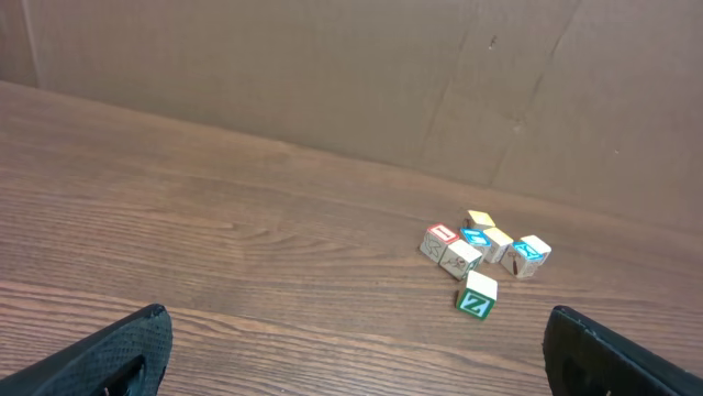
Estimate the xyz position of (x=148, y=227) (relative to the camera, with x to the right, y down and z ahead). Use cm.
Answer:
(-20.2, 2.8, 35.1)

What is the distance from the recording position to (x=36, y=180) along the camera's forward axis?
36.7 cm

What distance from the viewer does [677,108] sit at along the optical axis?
23.28 inches

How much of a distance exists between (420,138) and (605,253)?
34.1 centimetres

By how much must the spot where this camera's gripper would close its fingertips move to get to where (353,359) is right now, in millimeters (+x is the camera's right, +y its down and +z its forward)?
(1, 93, 186)

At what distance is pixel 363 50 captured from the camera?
54.6cm

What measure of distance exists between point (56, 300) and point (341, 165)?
0.400 meters

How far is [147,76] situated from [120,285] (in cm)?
41.1

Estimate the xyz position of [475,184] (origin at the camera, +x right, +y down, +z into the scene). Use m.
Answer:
(0.223, -0.028, 0.652)

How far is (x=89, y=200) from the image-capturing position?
1.182 ft

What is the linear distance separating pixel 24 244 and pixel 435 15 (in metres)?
0.551

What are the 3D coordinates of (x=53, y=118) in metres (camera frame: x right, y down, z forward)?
(-0.412, -0.111, 0.485)

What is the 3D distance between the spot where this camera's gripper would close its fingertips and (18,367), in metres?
0.248

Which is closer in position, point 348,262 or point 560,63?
point 348,262

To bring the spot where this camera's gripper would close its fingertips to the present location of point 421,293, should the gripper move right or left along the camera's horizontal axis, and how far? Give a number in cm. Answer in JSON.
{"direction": "right", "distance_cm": 7.1}

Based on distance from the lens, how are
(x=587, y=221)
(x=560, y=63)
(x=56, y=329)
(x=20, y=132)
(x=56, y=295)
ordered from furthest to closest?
(x=587, y=221)
(x=560, y=63)
(x=20, y=132)
(x=56, y=295)
(x=56, y=329)

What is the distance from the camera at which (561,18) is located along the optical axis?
1.724 ft

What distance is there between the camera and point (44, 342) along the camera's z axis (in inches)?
9.21

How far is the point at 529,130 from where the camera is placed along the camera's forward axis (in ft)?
1.998

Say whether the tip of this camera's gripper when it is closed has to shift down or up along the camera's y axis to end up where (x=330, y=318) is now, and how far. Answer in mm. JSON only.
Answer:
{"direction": "down", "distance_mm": 70}

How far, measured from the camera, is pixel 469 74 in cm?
56.3

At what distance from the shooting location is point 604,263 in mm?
518

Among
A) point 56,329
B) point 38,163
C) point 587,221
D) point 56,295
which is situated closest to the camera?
point 56,329

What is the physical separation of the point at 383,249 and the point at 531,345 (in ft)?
0.578

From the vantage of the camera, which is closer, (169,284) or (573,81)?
(169,284)

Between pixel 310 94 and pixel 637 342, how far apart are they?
536 millimetres
